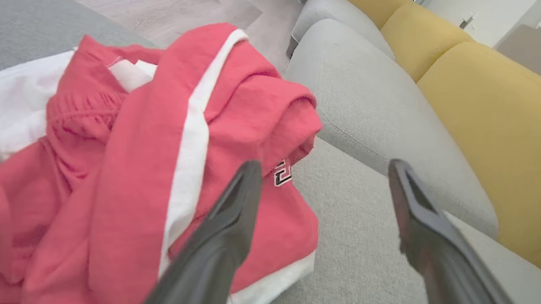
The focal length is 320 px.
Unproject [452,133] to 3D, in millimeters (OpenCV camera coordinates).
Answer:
(664, -66, 1095)

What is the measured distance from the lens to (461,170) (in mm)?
749

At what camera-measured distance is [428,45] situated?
5.353ft

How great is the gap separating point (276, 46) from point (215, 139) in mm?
1756

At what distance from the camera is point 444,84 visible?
1.329 metres

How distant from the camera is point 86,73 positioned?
214 mm

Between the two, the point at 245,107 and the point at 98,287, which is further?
the point at 245,107

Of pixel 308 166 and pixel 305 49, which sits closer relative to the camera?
pixel 308 166

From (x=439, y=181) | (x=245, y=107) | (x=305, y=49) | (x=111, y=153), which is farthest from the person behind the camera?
(x=305, y=49)

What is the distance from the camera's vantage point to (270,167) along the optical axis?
7.71 inches

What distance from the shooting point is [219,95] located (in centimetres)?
20.5

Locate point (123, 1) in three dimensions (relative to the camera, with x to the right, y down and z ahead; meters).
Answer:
(-0.539, -0.558, 1.267)

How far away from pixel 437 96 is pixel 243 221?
1.469m

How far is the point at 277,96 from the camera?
0.202 m

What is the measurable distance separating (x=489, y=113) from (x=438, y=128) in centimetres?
22.5

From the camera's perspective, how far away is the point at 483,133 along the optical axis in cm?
96.6

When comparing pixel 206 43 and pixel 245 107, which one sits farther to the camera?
pixel 206 43

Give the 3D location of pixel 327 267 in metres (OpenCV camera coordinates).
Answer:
(0.044, 0.090, 0.249)

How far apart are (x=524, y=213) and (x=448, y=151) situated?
0.234 metres

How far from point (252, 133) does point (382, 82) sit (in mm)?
832

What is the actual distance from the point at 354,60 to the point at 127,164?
892mm

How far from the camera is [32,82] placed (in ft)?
0.714

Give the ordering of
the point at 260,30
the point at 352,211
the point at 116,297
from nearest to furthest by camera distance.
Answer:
the point at 116,297, the point at 352,211, the point at 260,30
